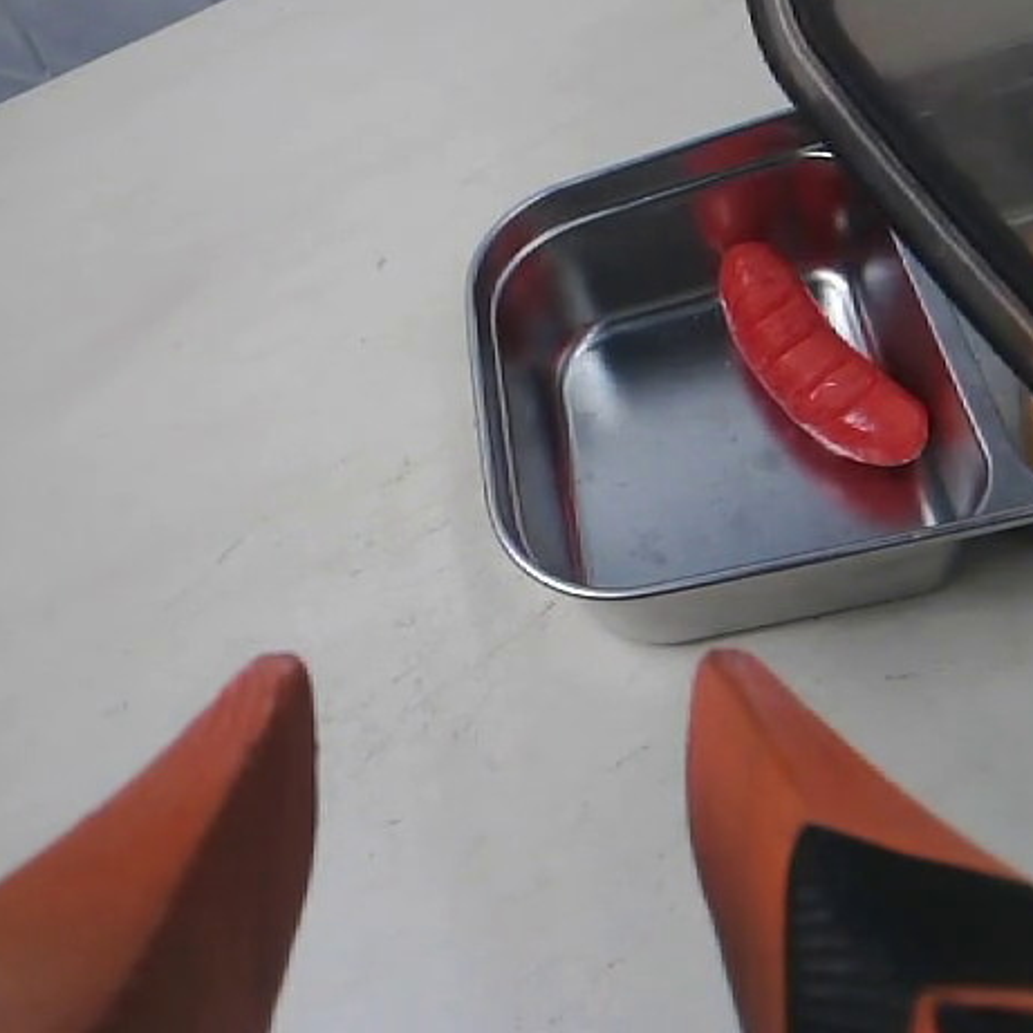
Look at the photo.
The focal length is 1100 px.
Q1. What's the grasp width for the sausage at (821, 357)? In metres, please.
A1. 0.028

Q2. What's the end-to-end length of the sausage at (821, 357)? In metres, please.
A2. 0.091

